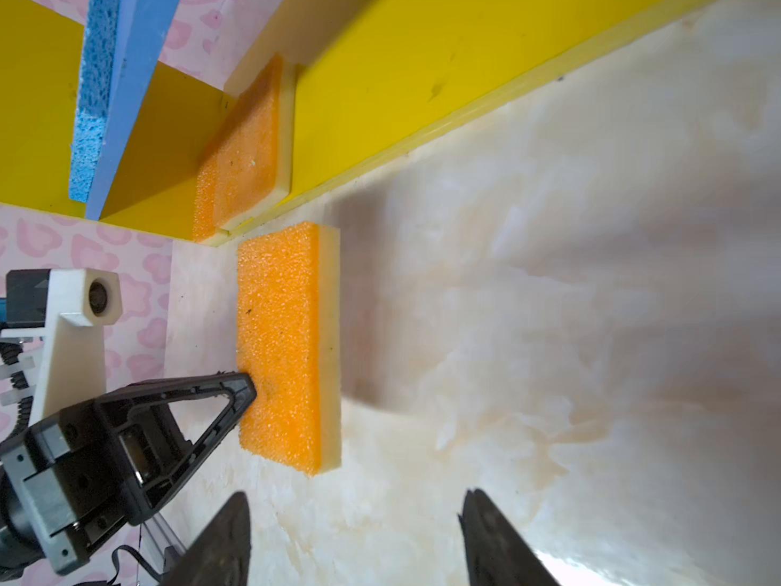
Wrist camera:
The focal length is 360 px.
Given that the blue sponge @ x=103, y=8 won't move, must the orange sponge @ x=288, y=263 go left or right to reach it?
=> Left
Which way does the orange sponge @ x=288, y=263 have to go in the picture to reach the blue sponge @ x=103, y=8? Up or down?
=> Up
If the gripper travels 0.3 m the way it's pointing, do its fingertips pass the point level with the orange sponge @ x=288, y=263? True or false?
=> True
Quick check: if the gripper pushes 0.11 m straight ahead, do the fingertips stop short of the blue sponge @ x=103, y=8? True or false?
=> True
